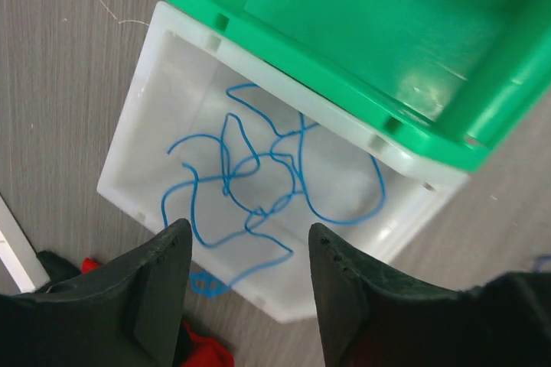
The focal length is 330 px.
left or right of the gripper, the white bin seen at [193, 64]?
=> Left, no doubt.
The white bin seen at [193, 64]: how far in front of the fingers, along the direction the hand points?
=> Around 10.1 cm to go.
